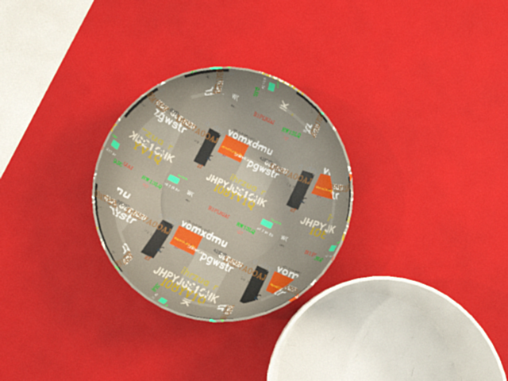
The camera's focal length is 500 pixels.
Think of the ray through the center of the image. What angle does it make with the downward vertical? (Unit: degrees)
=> 12°
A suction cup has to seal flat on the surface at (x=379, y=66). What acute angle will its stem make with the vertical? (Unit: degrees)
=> 0°
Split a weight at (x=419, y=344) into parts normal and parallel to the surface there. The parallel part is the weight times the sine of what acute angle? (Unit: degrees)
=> 0°
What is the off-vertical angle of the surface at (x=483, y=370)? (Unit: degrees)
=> 5°
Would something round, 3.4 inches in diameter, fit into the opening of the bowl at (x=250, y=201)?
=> Yes
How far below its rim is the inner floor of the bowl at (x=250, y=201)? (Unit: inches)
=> 1.3 inches
